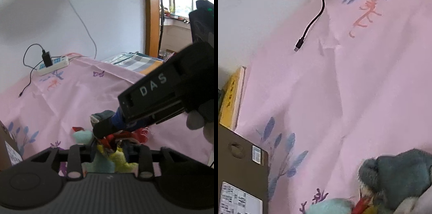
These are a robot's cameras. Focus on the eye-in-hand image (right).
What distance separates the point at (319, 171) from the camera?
Approx. 0.325 m
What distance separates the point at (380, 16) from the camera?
Approx. 0.413 m
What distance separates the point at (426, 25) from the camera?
Approx. 0.328 m
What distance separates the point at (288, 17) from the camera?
Approx. 0.693 m
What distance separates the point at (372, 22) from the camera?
Approx. 0.420 m
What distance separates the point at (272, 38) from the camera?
Approx. 0.704 m
